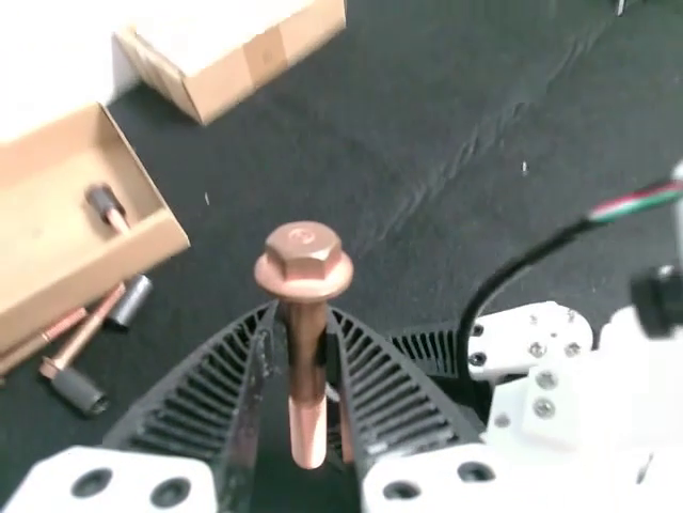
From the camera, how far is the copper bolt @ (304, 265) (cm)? 10.8 cm
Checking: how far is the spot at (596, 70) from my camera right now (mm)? 400 mm
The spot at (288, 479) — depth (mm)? 268 mm
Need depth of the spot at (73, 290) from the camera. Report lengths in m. 0.300 m
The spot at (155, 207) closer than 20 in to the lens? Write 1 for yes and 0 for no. 1
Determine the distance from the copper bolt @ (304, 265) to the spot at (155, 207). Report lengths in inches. 10.8 in
